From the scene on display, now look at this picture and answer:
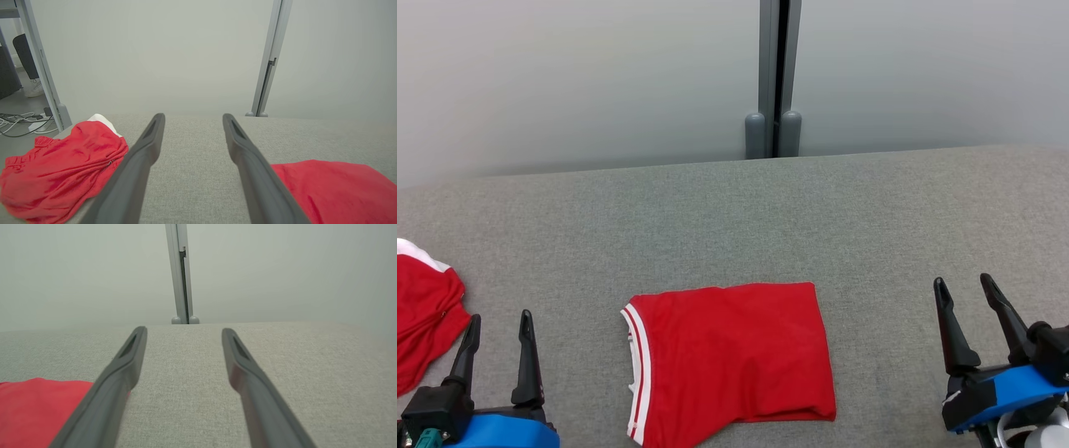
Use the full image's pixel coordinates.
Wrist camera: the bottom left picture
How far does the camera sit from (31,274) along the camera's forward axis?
2.295ft

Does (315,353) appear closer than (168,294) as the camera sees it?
Yes

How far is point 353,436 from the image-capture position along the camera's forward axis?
213 mm

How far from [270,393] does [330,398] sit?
23.9cm

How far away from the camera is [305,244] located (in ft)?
1.91

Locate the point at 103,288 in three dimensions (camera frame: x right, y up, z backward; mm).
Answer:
(-369, 184, -707)

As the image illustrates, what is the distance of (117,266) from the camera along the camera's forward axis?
658mm

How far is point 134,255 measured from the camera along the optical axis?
0.64 metres

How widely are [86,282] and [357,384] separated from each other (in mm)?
831

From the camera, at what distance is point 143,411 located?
0.801ft

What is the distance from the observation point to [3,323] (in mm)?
845

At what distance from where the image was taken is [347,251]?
1.907ft

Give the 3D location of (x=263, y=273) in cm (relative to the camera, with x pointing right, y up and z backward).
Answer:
(21.8, 21.2, -63.9)

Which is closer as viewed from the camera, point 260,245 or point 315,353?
point 315,353

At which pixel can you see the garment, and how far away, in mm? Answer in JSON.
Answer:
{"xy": [16, 421], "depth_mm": 190}

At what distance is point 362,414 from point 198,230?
1.924ft

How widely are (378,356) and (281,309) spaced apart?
404 millimetres

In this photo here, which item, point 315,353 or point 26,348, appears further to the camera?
point 26,348
